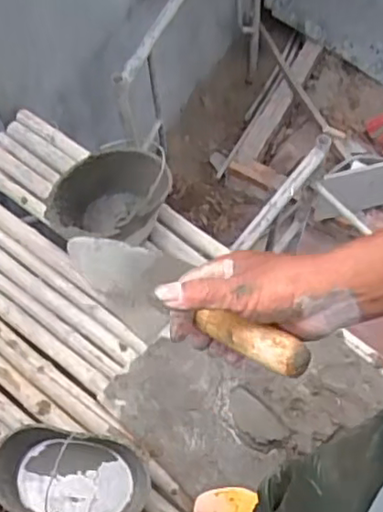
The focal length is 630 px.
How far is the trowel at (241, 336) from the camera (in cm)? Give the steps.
Endpoints: (66, 243), (311, 354)
Physical size ≈ 24.5 cm
Apparent size = √((311 − 66)² + (354 − 243)²) = 269 px
Distance from the camera = focal length × physical size ÷ apparent size = 630 × 24.5 ÷ 269 = 57.4 cm
